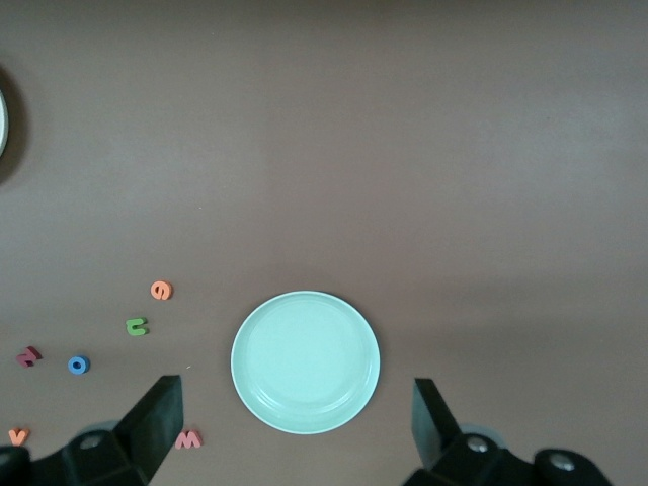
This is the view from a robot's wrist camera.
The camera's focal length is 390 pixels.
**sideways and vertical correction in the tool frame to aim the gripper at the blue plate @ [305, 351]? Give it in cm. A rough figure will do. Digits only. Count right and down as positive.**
[-1, 13]

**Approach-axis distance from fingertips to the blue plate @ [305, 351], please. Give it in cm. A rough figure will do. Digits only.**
36

